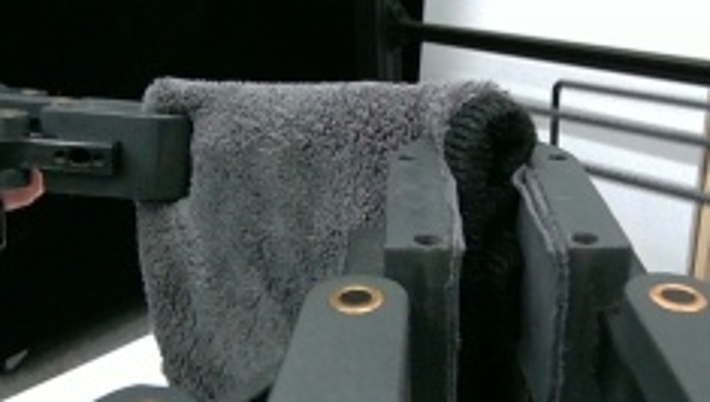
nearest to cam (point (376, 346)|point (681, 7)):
point (376, 346)
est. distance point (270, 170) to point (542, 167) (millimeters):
85
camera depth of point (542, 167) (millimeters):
98
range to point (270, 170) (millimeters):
167
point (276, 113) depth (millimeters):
166
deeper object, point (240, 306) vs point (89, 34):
point (89, 34)
